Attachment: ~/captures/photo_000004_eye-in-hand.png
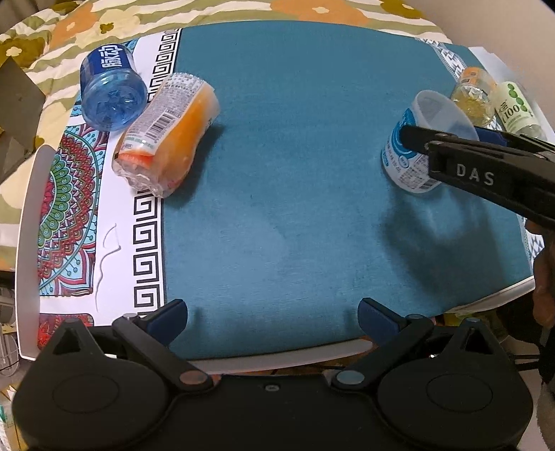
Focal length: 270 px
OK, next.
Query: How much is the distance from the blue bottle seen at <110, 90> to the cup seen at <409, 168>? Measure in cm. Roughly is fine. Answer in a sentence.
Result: In the real scene, the blue bottle seen at <110, 90> and the cup seen at <409, 168> are separated by 25 centimeters, point to point.
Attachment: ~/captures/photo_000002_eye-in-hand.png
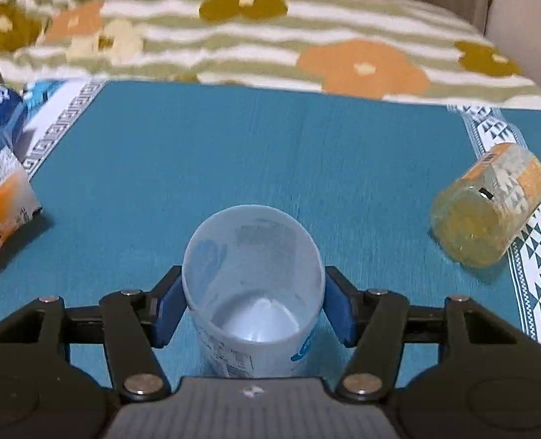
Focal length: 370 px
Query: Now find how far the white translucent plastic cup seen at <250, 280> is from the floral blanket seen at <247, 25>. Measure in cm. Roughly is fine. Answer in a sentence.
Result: The floral blanket seen at <247, 25> and the white translucent plastic cup seen at <250, 280> sit about 88 centimeters from each other.
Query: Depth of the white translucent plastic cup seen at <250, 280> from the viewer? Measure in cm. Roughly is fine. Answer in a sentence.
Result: Seen from the camera, the white translucent plastic cup seen at <250, 280> lies at a depth of 17 centimeters.
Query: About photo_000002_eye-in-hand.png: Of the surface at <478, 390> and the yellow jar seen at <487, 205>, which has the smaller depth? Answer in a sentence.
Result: The nearer to the camera, of the surface at <478, 390> and the yellow jar seen at <487, 205>, is the surface at <478, 390>.
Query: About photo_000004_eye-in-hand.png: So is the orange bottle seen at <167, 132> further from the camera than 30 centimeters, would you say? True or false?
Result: false
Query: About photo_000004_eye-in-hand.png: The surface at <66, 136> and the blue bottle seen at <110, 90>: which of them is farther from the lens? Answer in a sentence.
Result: As for the surface at <66, 136> and the blue bottle seen at <110, 90>, the farther away is the surface at <66, 136>.
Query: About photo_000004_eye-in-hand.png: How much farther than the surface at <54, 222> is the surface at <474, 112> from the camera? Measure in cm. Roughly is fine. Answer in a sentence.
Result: From the viewpoint, the surface at <474, 112> is farther than the surface at <54, 222> by approximately 6 centimeters.
